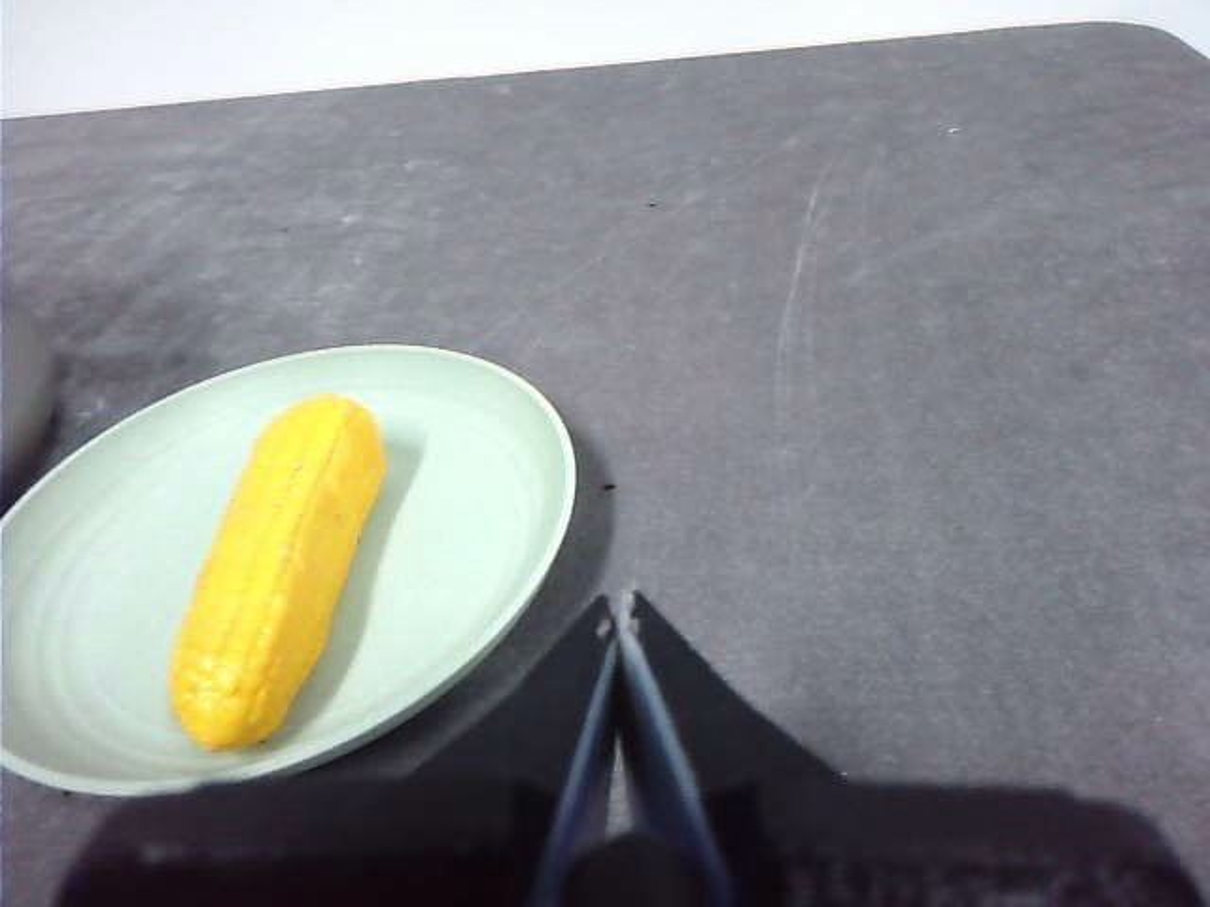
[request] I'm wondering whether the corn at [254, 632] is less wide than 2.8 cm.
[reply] No.
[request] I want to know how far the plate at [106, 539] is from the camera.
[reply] 31.2 cm.
